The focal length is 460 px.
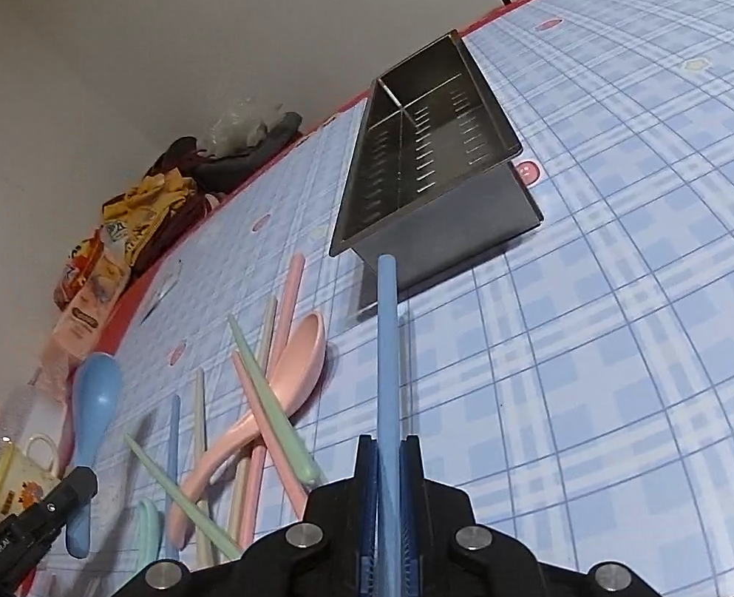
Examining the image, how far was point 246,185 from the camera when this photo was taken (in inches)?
25.70

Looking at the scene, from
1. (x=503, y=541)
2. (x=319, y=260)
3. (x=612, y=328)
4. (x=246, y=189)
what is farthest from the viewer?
(x=246, y=189)

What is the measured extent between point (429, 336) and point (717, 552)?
0.452ft

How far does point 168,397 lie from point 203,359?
1.89 inches

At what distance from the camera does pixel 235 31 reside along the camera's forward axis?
3.689ft

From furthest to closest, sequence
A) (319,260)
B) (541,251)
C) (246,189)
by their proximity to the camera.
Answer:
(246,189)
(319,260)
(541,251)

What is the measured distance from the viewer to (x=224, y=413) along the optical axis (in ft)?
0.863

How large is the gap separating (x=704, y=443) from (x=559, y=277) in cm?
8.7

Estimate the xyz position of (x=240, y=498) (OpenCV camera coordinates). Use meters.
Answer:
(-0.060, 0.092, 0.192)

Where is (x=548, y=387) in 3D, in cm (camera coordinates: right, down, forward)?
(5.9, 2.8, 13.7)

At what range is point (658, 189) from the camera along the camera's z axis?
0.154 m

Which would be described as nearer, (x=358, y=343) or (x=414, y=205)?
(x=414, y=205)

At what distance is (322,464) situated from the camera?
0.594 feet

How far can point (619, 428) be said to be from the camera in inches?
4.38

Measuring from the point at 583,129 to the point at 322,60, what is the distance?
1169mm

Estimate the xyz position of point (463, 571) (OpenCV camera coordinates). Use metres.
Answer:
(0.016, 0.047, 0.067)

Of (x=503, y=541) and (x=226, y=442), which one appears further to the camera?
(x=226, y=442)

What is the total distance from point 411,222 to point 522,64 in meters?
0.227

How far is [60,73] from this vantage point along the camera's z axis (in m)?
1.078

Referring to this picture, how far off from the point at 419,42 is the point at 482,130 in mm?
1057

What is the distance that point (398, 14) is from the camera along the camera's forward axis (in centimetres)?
108.9

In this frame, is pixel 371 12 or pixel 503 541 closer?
pixel 503 541

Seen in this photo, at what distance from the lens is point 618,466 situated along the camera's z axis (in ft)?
0.343
